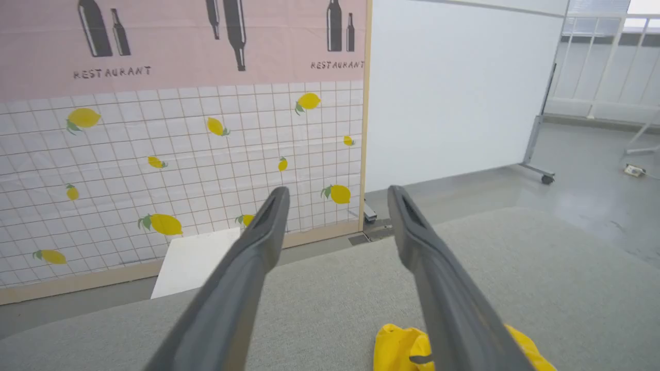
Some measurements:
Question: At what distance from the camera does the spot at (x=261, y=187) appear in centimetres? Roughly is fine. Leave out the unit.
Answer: 84

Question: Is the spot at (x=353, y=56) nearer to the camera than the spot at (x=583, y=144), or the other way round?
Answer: spot at (x=353, y=56)

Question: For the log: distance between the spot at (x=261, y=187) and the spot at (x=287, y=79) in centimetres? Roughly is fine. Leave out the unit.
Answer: 35

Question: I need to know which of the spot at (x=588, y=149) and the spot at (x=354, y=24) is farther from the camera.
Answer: spot at (x=588, y=149)

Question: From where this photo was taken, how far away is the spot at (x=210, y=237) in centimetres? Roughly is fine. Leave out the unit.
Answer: 83

